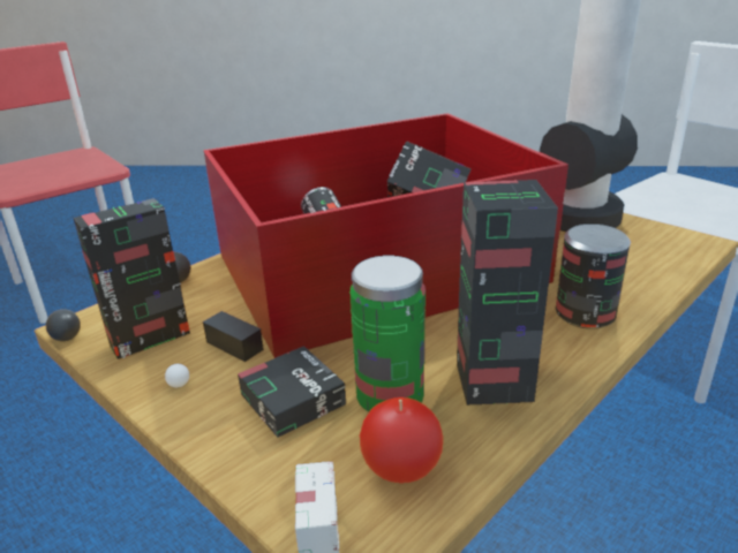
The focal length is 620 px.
the jar at pixel <388, 330> camera depth (cm): 57.3
farther from viewpoint the box at pixel <503, 289> vs the can at pixel <592, 275>: can
depth reading for the spot at <126, 190> (cm): 218.9
the spot at <473, 234> z-depth (cm): 55.9
